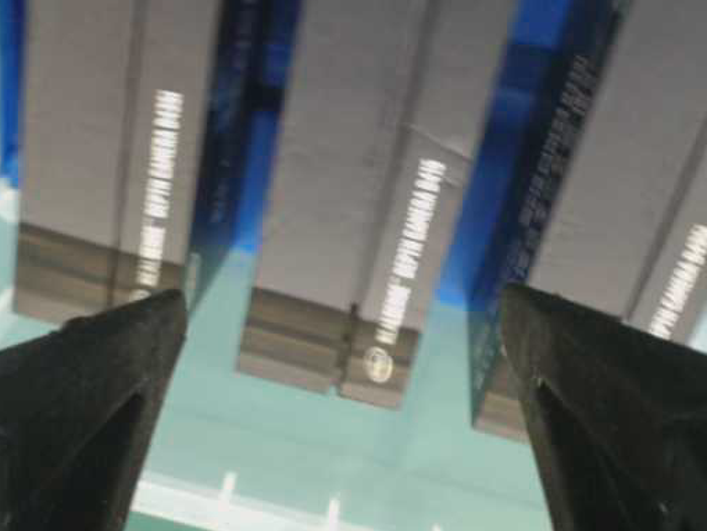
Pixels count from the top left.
how far away is pixel x=646, y=185 from the camera in this shot
Use inches.
Answer: 9.8
does pixel x=420, y=303 exceed 6 in in distance from the camera
Answer: Yes.
Pixel x=641, y=417 or pixel x=456, y=384, farther from camera?
Answer: pixel x=456, y=384
How far from the camera would you say pixel x=416, y=462 is in inches?
Answer: 12.0
